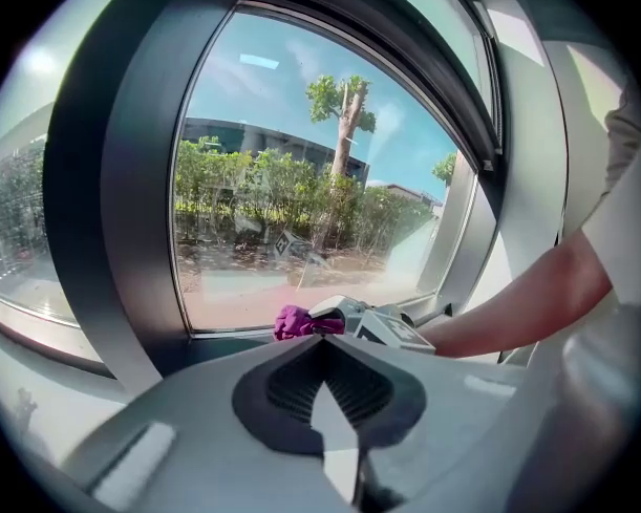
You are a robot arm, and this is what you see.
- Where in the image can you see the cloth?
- <295, 323>
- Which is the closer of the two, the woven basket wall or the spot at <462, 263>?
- I don't see any woven basket wall in this image.
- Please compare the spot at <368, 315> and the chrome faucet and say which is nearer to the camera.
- I don't see a chrome faucet.
